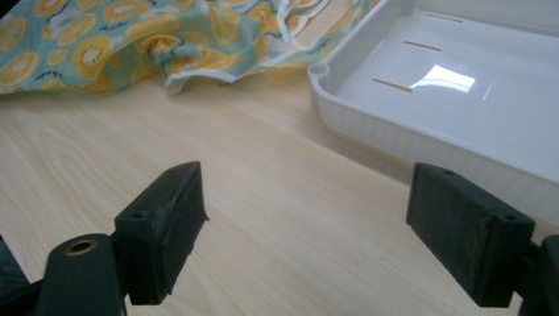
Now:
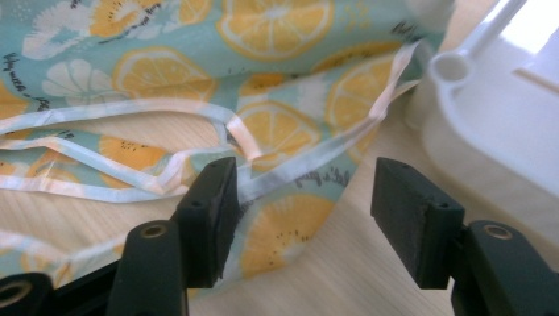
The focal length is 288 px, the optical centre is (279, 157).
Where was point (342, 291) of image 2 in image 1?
[283, 197]
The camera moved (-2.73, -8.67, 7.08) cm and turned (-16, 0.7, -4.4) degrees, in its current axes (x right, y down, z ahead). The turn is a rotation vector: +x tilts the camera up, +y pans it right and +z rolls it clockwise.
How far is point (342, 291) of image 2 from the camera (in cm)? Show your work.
In image 1: (283, 197)
Lens distortion: small
Without the rotation = (283, 197) rotated by (16, -0.7, 4.4) degrees = (279, 116)
Shift in y = 116 - 291 = -175 px
Pixels from centre = 116 - 157 = -41 px
Depth = (focal length × move down - pixels from centre × move ahead) / shift = (288 × (-8.67) - (-41) × 7.08) / (-175) = (-2496.96 - (-290.28)) / (-175) = -2206.68 / (-175) = 12.6 cm
